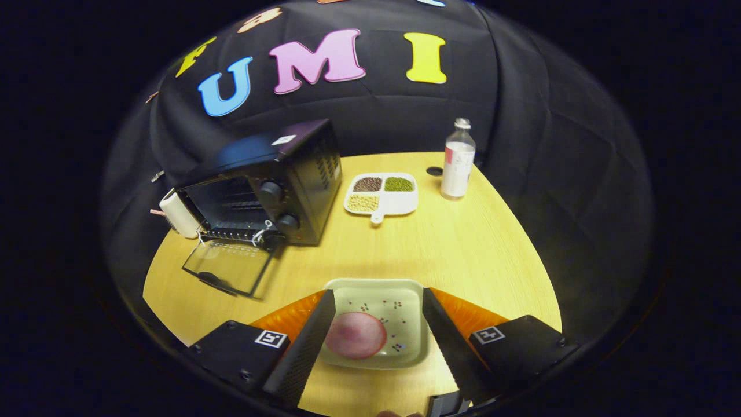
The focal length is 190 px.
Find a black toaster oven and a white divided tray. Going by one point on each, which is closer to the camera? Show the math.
Black toaster oven: at (272, 185), depth ≈ 21.4 cm
White divided tray: at (399, 201), depth ≈ 37.9 cm
Comparison: 21.4 < 37.9
Answer: black toaster oven
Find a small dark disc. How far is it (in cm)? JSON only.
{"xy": [434, 171], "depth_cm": 47.7}
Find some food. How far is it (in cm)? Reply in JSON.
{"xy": [355, 335], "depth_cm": 18.7}
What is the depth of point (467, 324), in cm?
8.0
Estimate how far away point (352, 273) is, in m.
0.280
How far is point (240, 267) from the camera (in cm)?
28.7
